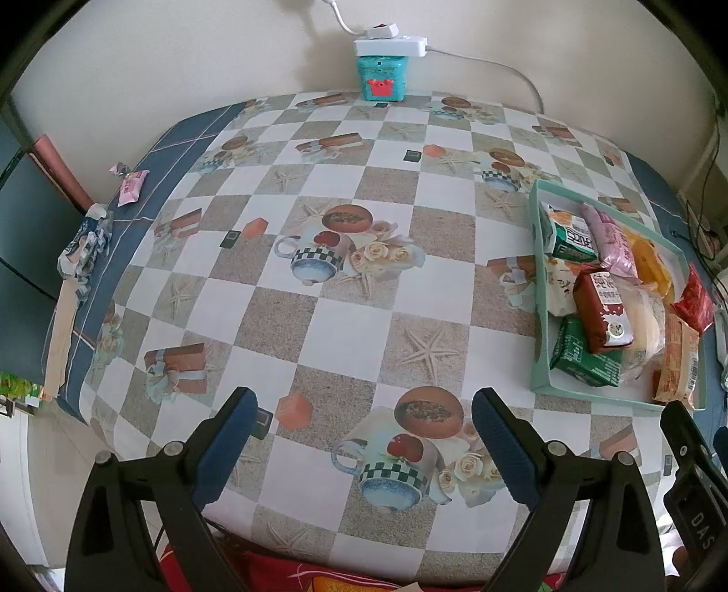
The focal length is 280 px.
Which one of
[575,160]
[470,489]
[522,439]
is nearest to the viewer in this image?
[522,439]

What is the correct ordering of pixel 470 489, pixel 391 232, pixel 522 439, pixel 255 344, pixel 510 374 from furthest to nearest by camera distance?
pixel 391 232
pixel 255 344
pixel 510 374
pixel 470 489
pixel 522 439

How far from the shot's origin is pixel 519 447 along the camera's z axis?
2.70 inches

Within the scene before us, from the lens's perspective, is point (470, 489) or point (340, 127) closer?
point (470, 489)

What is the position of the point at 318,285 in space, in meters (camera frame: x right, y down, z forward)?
(-0.040, -0.024, 0.247)

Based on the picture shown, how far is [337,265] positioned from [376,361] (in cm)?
9.6

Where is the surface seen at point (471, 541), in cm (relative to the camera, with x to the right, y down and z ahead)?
(8.2, 17.1, 14.6)

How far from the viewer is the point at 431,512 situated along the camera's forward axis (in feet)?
0.529

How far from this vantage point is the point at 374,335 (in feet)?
0.734

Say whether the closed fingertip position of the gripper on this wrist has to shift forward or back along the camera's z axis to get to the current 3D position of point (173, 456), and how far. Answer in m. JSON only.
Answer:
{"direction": "back", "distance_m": 0.069}

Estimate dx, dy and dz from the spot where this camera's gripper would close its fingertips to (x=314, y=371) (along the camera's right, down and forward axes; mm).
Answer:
(-38, 12, 86)

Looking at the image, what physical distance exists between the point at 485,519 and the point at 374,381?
0.471 feet

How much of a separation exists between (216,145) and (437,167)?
386 mm

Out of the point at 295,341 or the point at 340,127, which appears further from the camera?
the point at 340,127

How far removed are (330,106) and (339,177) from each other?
0.222m

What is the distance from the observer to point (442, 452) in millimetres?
181

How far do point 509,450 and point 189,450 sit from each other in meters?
0.100

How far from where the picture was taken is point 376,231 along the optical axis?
26.5 centimetres

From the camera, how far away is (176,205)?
330 millimetres

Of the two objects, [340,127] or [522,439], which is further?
[340,127]

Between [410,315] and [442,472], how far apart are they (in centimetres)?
12.7

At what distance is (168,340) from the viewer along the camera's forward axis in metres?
0.241

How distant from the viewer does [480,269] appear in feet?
0.778

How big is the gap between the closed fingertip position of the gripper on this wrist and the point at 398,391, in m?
0.082

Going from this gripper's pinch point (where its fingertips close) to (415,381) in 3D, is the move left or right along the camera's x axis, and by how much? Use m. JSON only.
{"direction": "right", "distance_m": 0.040}

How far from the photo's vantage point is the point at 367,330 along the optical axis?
0.742ft

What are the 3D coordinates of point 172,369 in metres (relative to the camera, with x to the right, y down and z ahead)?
(-0.189, 0.056, 0.228)
